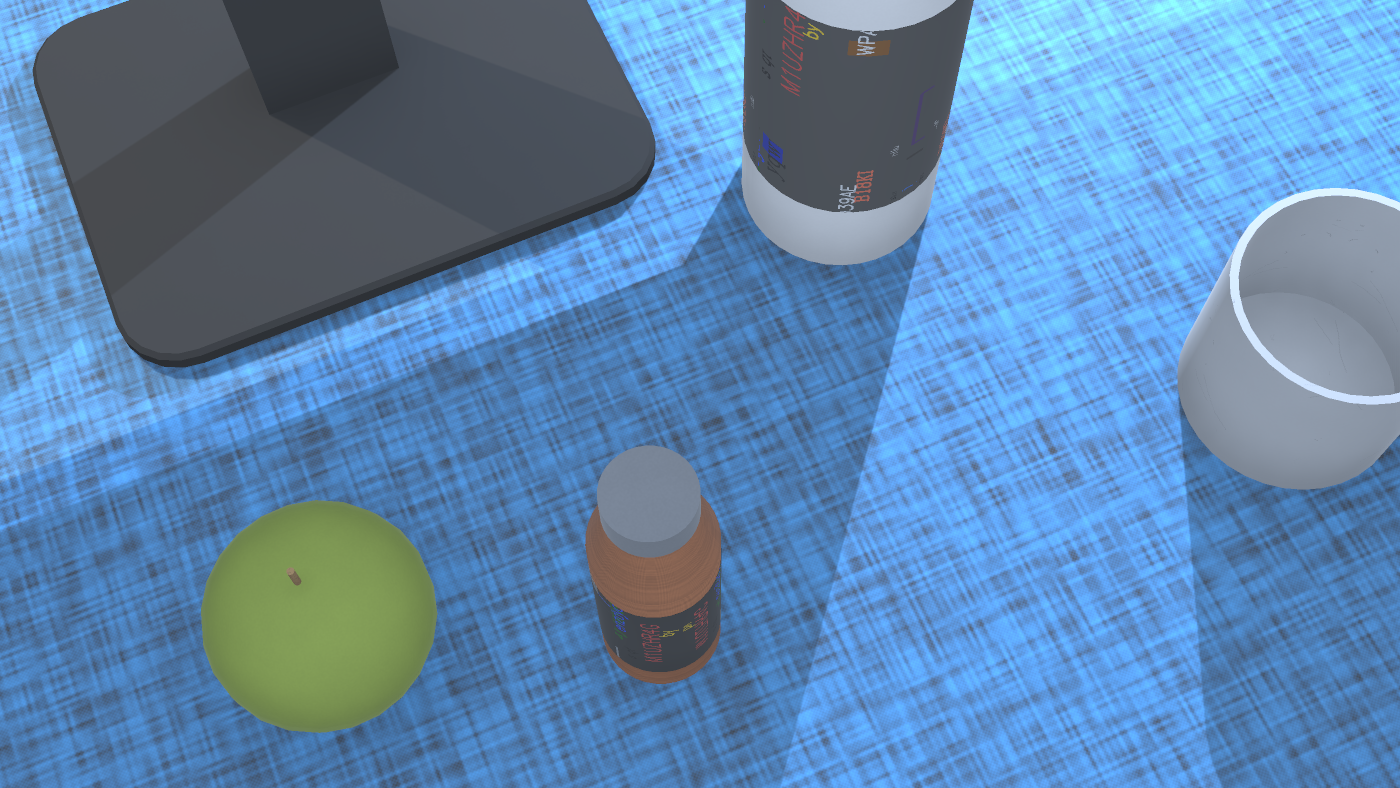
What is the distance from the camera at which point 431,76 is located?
0.712 meters

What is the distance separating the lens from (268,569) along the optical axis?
0.562 meters

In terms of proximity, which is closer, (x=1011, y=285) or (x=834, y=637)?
(x=834, y=637)

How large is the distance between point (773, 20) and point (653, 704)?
0.236 metres

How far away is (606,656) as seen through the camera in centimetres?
62.1

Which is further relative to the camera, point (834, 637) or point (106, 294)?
point (106, 294)

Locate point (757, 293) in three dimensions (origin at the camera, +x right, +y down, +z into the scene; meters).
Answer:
(0.022, -0.039, 0.681)

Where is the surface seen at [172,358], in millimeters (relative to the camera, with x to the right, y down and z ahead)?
(-198, -13, 662)

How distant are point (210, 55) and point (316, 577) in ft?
0.863

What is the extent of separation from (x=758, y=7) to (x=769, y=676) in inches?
9.00

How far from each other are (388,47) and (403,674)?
0.262m

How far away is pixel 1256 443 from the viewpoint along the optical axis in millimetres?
625

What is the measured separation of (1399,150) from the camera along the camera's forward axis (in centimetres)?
70.5

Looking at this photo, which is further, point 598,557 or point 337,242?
point 337,242

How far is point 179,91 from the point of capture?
2.331 ft

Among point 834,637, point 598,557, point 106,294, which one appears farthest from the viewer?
point 106,294

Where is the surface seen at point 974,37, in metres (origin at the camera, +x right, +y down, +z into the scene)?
(0.113, -0.147, 0.730)

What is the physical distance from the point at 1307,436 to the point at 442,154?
1.118 ft

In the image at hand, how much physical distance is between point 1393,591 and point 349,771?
372 millimetres

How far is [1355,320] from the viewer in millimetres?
669

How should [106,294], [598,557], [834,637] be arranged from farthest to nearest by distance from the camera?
[106,294] → [834,637] → [598,557]

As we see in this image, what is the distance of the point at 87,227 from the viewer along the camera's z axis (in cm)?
68.4

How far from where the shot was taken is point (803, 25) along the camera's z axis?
0.557 m
